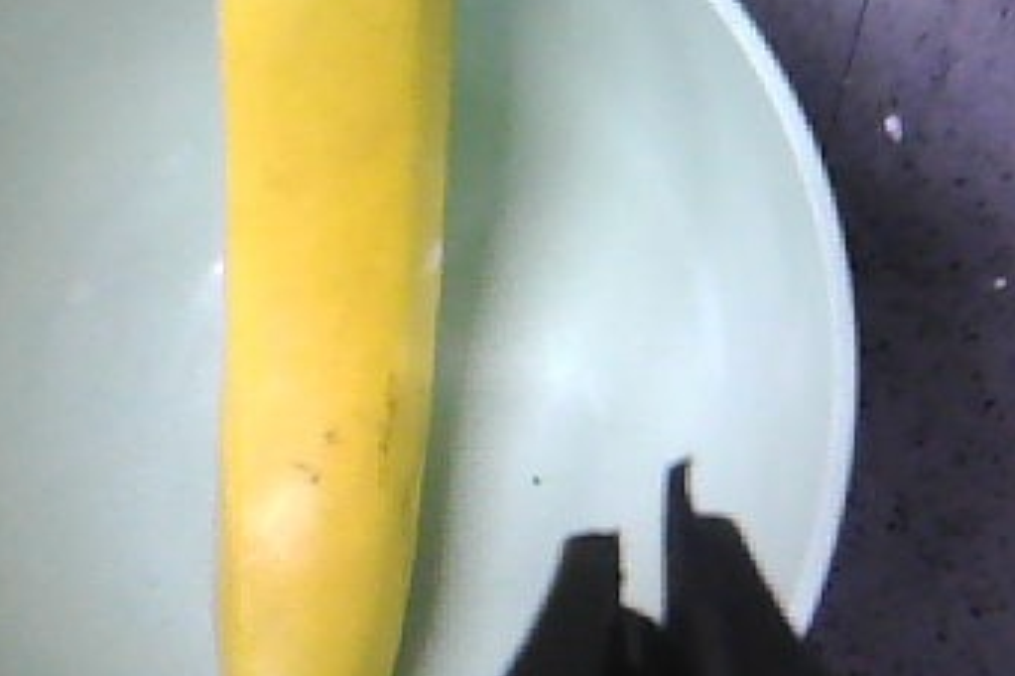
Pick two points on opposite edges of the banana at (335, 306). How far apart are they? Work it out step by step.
Physical size ~ 3.7 cm
Endpoints: (227, 306), (436, 306)
Size in the image = 436 - 227 = 209 px
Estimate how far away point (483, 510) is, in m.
0.30
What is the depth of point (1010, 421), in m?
0.30
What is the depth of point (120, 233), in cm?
30.7
